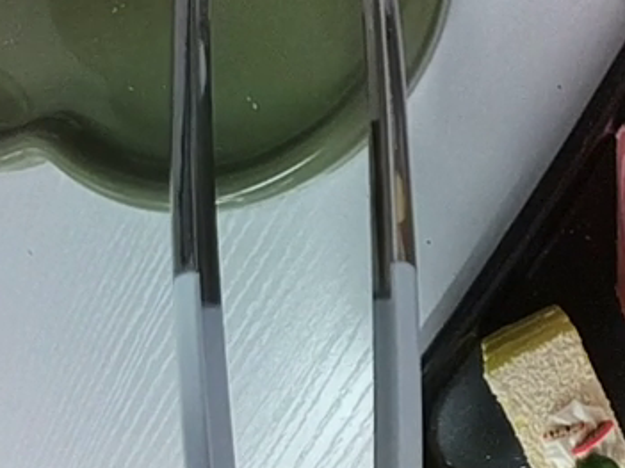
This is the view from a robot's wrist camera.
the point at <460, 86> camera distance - 18 centimeters
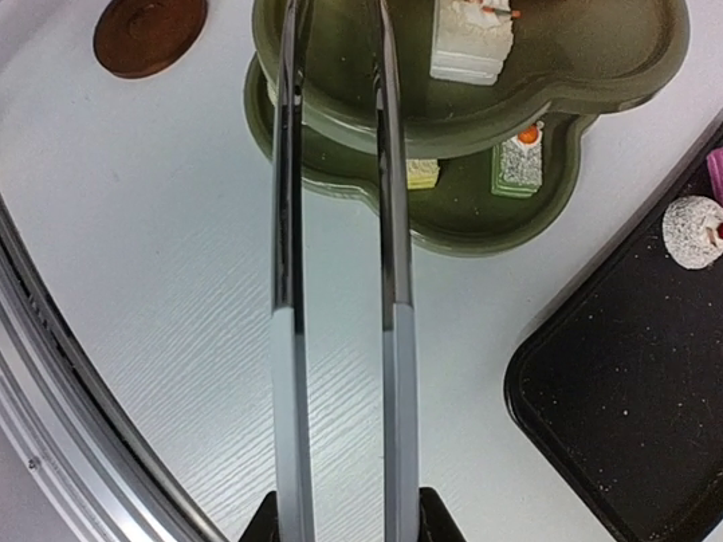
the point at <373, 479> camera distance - 30 centimeters
